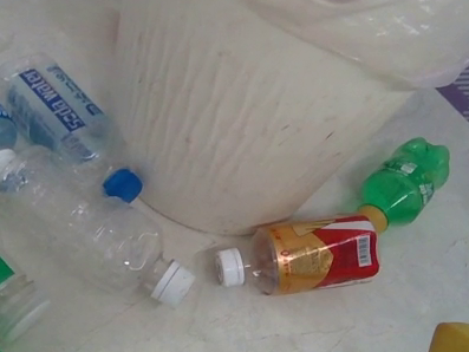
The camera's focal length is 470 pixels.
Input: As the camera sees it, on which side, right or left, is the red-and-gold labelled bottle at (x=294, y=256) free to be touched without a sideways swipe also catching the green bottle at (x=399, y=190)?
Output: left
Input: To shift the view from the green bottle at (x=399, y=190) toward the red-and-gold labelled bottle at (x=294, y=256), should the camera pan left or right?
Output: left
